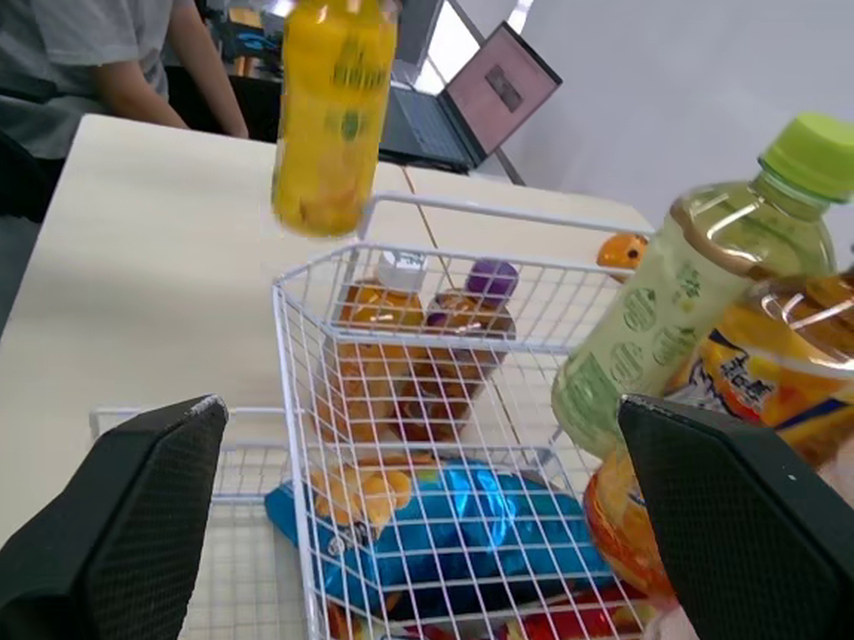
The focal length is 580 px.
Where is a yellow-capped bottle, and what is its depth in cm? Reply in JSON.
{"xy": [340, 40], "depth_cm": 26.7}
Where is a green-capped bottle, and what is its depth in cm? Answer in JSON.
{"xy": [727, 236], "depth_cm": 19.5}
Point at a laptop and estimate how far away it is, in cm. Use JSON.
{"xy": [453, 129], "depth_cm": 120.2}
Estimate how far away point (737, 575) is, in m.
0.071
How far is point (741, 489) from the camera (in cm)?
7.0
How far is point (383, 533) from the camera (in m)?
0.263
